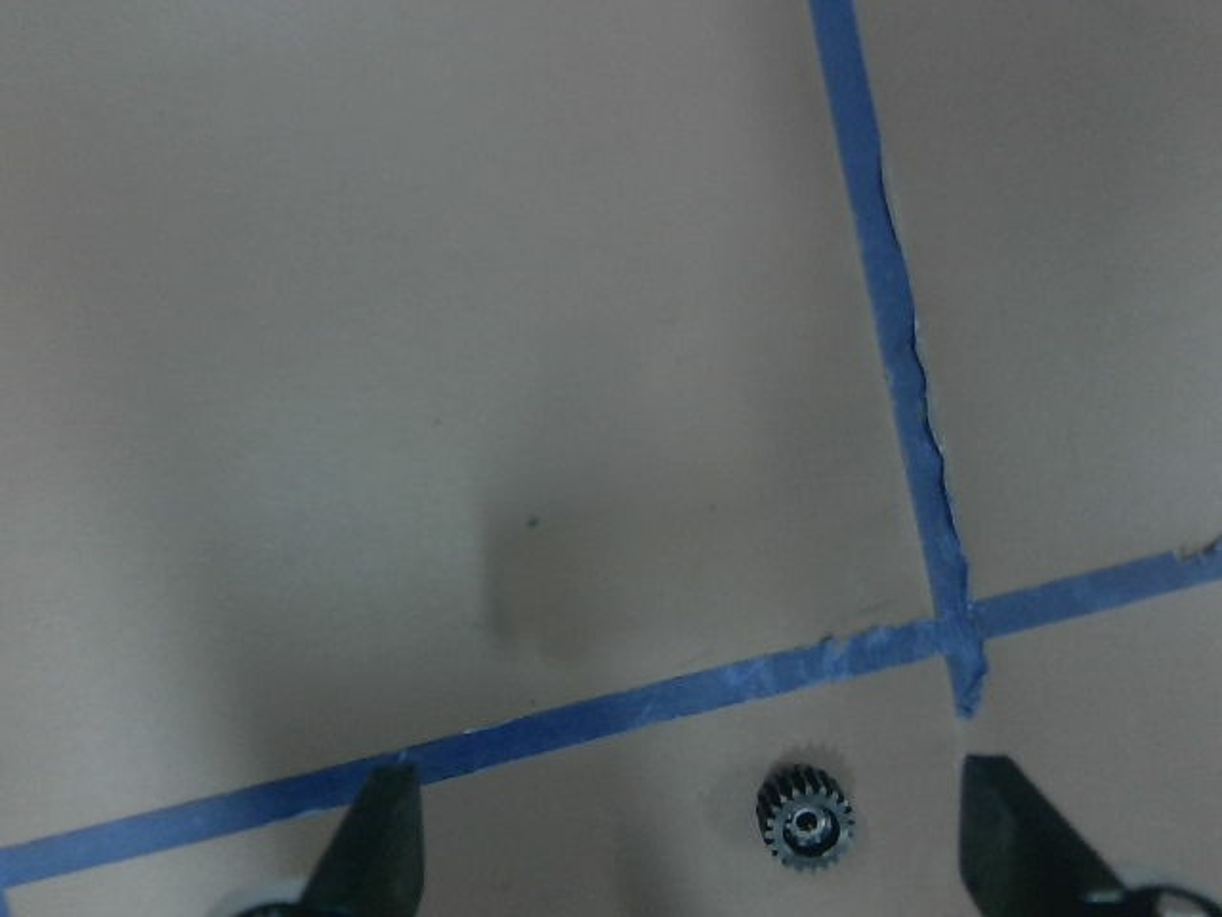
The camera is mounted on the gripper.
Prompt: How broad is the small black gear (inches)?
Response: 0.9 in

